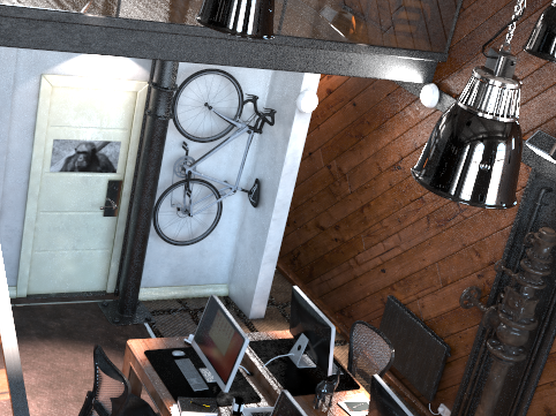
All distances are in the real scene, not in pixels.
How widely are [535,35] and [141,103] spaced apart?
429cm

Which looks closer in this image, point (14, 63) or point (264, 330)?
point (14, 63)

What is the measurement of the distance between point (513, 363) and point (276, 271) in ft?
13.2

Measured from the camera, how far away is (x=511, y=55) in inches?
155

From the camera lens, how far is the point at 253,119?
10366 mm

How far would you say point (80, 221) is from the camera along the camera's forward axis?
33.3 feet

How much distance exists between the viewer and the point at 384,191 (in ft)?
33.6

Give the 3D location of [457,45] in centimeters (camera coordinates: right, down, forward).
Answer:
(162, -147, 928)

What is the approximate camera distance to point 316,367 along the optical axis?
860 centimetres

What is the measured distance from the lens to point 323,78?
36.8ft

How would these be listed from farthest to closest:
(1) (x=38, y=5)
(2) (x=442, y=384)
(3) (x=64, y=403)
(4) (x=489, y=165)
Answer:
(2) (x=442, y=384)
(3) (x=64, y=403)
(1) (x=38, y=5)
(4) (x=489, y=165)

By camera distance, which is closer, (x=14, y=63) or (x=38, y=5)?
(x=38, y=5)

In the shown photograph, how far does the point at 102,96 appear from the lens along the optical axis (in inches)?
382

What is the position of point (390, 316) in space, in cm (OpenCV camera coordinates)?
(111, 107, 1002)

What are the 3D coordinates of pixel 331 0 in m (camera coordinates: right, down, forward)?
(0.45, -1.71, 8.59)

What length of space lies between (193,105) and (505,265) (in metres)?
3.40

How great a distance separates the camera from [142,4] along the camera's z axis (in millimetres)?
7856

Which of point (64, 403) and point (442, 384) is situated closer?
point (64, 403)

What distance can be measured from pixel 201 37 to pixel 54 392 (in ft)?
10.6

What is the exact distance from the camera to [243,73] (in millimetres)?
10099

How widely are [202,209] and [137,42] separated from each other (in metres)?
2.51

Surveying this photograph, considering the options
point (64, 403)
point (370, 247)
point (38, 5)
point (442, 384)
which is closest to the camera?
point (38, 5)

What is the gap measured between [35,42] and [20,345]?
3.00 meters
